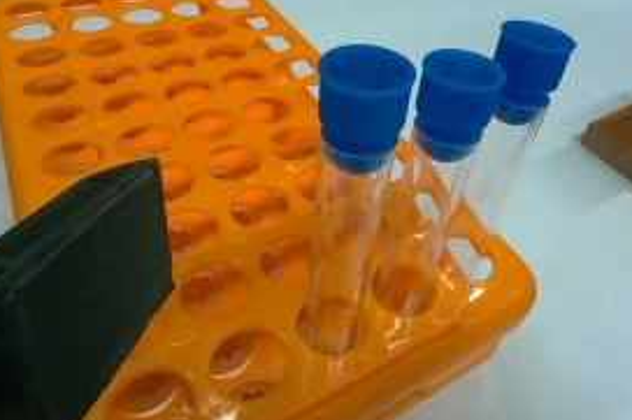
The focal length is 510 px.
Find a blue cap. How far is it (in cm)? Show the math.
Position in the image: (365, 73)
Endpoints: (367, 45), (367, 170)
Size in pixels = 170 - 45 = 125 px
Real size ≈ 2.2 cm
Depth = focal length × real size / size in pixels = 510 × 2.2 / 125 = 9.0 cm
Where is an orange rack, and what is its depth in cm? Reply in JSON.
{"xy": [152, 66], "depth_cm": 20.8}
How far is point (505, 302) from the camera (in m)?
0.141
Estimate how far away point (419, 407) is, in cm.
16.3
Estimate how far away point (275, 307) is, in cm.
13.1
